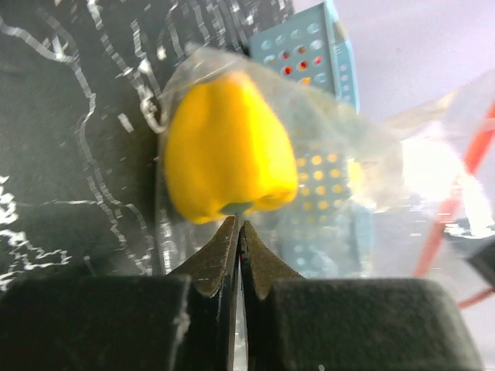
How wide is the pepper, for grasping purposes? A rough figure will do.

7 centimeters

